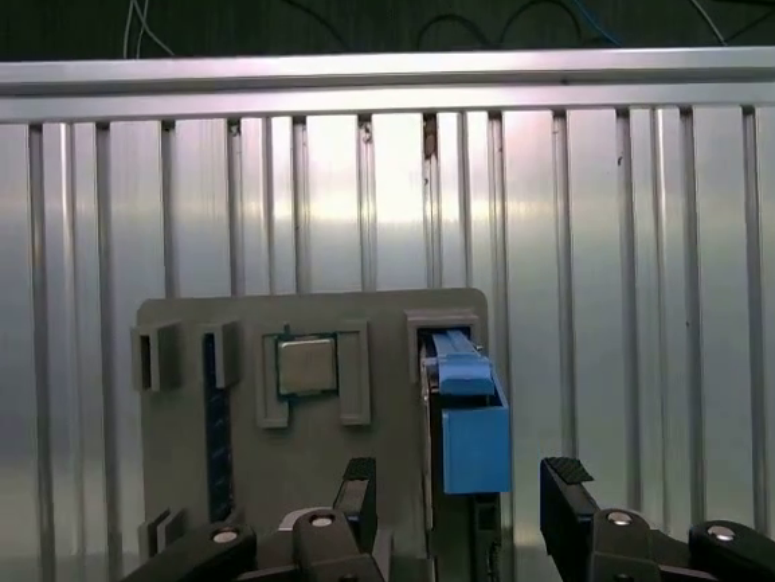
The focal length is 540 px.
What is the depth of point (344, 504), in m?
0.120
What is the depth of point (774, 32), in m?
1.201
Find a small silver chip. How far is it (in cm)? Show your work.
Position in the image: (305, 360)
Endpoints: (277, 368), (334, 364)
Span in the image = √((334 − 277)² + (368 − 364)²) = 57 px
Real span ≈ 3.3 cm
Depth = focal length × real span / span in the image = 540 × 3.3 / 57 = 31.3 cm
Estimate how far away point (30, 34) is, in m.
1.155
